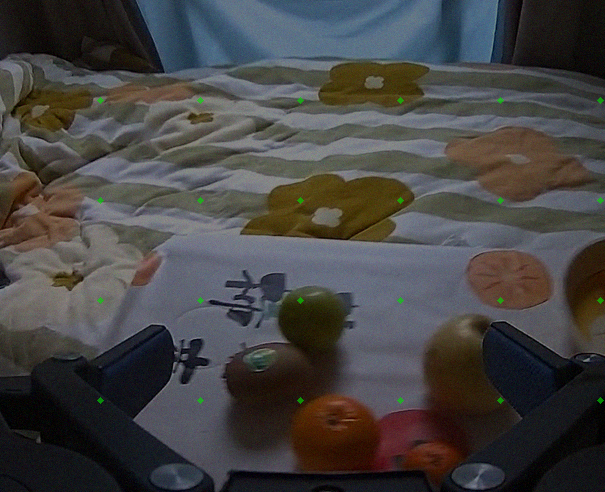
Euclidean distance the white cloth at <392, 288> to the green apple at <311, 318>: 102 mm
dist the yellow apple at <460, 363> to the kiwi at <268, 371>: 129 mm
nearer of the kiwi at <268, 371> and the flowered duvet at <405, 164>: the kiwi
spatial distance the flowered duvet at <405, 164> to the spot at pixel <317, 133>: 236 mm
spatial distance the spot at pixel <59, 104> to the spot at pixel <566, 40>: 1460 mm
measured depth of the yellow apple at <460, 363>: 316 mm
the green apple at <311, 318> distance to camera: 375 mm
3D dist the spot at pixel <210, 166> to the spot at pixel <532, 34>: 1046 mm
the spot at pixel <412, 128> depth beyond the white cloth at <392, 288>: 602 mm
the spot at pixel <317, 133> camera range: 1074 mm
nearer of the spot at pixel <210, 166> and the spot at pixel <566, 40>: the spot at pixel <210, 166>
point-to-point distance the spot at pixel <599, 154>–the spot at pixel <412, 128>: 409 mm
